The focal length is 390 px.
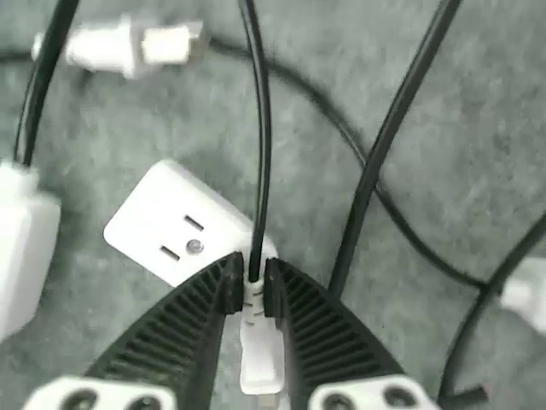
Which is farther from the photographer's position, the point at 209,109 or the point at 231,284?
the point at 209,109

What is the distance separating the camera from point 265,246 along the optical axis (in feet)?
0.459

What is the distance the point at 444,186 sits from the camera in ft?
0.449

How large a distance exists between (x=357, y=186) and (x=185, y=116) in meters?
0.066

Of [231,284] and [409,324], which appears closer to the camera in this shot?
[231,284]

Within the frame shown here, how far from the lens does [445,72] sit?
130 mm

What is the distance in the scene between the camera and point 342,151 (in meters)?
0.136

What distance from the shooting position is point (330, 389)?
0.248ft

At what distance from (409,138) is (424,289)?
0.056 m

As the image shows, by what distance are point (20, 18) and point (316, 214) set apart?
123mm

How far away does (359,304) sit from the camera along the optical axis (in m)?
0.146

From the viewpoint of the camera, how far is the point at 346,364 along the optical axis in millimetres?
84

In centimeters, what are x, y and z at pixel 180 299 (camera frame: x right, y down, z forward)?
(-2.3, 2.6, 10.3)

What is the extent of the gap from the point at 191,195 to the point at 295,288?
0.045m

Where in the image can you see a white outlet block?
[174,231]

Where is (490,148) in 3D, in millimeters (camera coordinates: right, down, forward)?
(76, -18, 134)

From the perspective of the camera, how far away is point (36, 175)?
0.129 meters

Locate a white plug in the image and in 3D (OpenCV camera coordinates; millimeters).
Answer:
(259,359), at (-3, 56, 138)

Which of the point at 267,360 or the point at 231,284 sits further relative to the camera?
the point at 267,360
